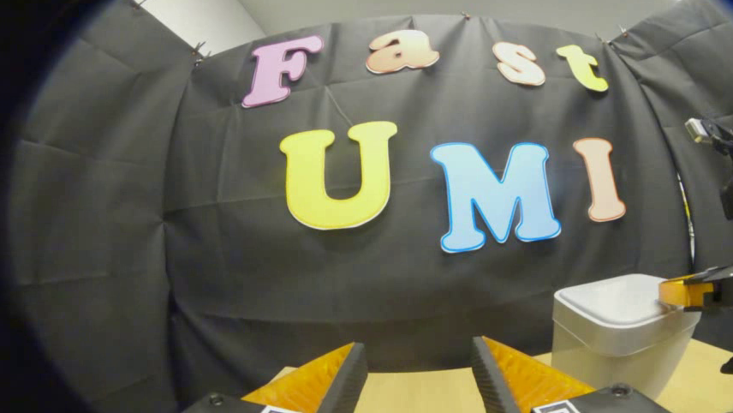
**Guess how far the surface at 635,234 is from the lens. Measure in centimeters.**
55.2 centimeters.

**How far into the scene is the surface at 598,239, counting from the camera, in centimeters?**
58.4 centimeters.

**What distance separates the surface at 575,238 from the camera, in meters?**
0.608 meters.

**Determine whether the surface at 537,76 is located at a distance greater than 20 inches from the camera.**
Yes.

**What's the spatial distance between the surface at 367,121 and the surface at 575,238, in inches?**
28.1 inches.

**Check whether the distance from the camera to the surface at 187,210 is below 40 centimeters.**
No.

